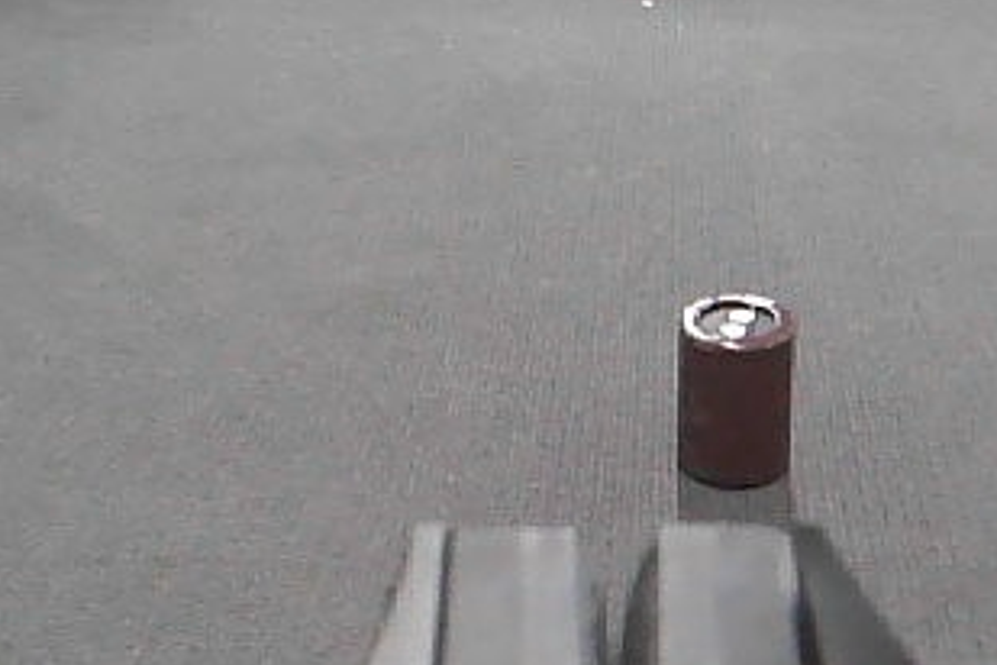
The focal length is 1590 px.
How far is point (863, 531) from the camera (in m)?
0.386
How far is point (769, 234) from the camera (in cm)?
54.3
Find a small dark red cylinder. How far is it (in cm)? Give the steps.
Pixel: (737, 388)
Edges: (737, 295), (737, 489)
Size in the image = 489 - 295 = 194 px
True size ≈ 4.9 cm
Distance = focal length · true size / size in the image = 1590 · 4.9 / 194 = 40.2 cm
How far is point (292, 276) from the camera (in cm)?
50.9
